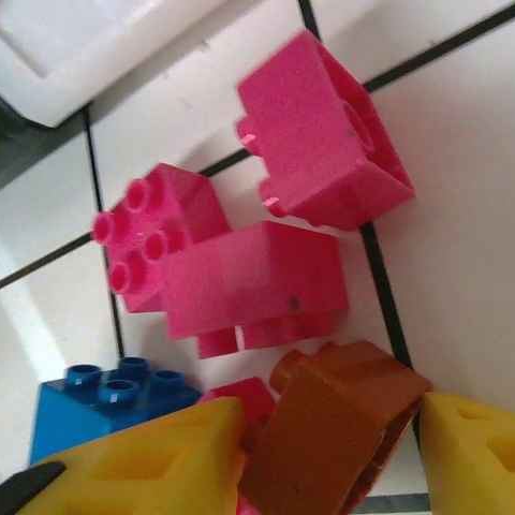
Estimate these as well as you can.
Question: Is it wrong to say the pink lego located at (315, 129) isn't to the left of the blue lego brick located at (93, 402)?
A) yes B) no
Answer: B)

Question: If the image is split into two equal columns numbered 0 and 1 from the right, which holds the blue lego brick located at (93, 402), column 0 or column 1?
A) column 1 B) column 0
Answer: A)

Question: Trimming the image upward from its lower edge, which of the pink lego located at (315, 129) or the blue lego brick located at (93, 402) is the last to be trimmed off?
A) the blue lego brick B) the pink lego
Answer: B)

